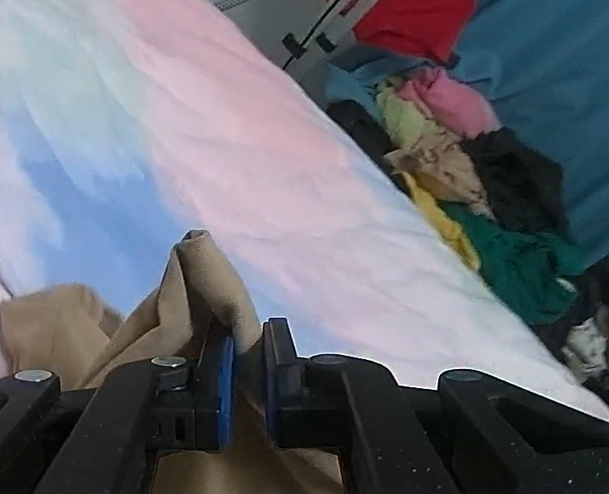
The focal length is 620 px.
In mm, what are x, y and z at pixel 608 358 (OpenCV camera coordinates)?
(878, 335, 1620)

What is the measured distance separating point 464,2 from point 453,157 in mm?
337

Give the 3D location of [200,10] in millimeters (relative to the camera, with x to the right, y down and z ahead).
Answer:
(-111, -256, 631)

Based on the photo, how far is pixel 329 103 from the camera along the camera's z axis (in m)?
1.367

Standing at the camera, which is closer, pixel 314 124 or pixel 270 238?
pixel 270 238

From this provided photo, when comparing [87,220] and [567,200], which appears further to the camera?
[567,200]

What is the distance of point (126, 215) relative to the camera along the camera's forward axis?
15.56 inches

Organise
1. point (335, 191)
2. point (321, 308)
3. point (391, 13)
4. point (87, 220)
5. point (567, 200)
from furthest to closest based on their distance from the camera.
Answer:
point (567, 200) > point (391, 13) > point (335, 191) > point (321, 308) > point (87, 220)

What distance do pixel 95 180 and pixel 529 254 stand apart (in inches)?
44.22

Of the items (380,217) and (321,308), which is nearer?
(321,308)

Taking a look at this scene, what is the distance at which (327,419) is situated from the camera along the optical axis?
10.4cm

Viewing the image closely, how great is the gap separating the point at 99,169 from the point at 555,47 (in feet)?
4.634

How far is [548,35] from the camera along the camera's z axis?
1.463 meters

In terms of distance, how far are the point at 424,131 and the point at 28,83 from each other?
3.620 ft

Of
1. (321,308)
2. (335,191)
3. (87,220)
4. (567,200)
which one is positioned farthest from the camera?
(567,200)

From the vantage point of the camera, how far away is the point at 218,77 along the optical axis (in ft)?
1.893

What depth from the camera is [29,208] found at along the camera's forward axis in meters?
0.338

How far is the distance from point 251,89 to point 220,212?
0.653 feet

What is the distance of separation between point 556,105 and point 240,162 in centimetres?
131.7

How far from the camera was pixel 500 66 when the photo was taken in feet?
4.933

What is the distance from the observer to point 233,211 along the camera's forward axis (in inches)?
18.84

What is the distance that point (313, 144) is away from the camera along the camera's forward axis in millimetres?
650

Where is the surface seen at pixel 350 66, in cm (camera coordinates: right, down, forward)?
(11.9, -44.6, 149.6)
